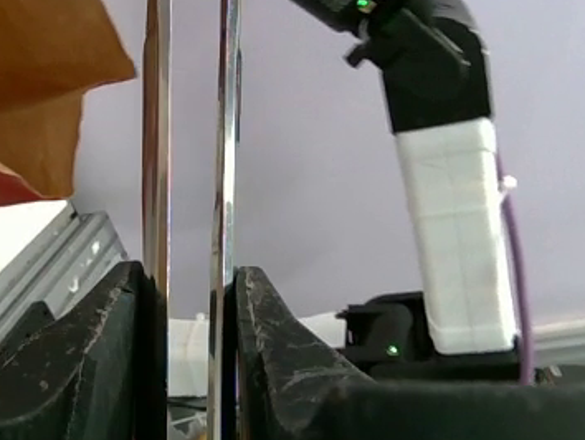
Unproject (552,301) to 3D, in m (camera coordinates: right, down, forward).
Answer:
(0.315, 0.099, 0.835)

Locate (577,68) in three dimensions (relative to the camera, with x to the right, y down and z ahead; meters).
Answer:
(0.289, -0.155, 0.694)

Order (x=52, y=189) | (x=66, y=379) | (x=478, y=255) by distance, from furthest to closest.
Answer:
(x=478, y=255), (x=52, y=189), (x=66, y=379)

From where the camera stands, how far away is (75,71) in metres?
0.385

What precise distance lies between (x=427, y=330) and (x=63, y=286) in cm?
43.1

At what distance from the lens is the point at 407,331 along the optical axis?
0.515 metres

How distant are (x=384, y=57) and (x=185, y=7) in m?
0.399

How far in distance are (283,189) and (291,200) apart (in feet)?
0.061

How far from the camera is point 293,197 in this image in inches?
31.70

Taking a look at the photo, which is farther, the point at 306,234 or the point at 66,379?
the point at 306,234

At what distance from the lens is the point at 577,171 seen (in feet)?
2.454

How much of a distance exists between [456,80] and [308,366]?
1.006 ft

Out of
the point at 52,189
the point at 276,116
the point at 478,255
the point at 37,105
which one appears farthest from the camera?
the point at 276,116

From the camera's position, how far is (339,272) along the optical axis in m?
0.851

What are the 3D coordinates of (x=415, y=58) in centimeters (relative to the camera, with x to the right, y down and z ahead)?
(6.6, -8.8, 36.2)

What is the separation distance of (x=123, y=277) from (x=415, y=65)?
0.271 m

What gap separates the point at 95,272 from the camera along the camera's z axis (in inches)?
31.77

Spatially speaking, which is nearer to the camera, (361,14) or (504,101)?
(361,14)

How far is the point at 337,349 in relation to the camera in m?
0.520

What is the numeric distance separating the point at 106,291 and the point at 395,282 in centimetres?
74.8

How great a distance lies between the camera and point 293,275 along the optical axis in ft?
2.830

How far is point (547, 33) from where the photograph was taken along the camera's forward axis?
68.0cm

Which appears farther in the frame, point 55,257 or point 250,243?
point 250,243
